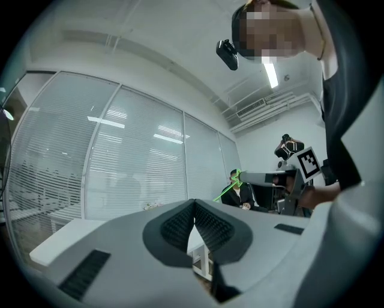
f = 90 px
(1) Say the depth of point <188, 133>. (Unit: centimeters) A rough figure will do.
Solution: 152
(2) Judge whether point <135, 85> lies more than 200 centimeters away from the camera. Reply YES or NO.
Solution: NO.
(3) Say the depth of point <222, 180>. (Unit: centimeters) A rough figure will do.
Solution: 174
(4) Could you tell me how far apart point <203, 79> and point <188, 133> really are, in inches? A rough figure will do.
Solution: 66
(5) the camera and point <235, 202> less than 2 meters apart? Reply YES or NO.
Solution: YES.
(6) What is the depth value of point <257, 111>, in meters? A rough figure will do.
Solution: 2.26
